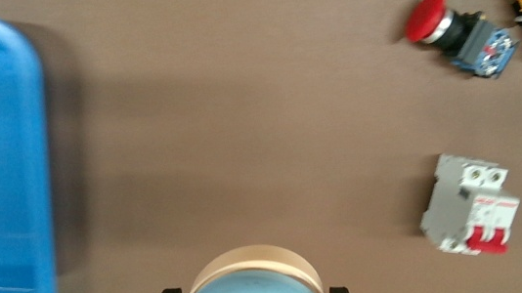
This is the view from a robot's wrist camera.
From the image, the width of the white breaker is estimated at 0.06m.
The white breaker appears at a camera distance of 0.28m.
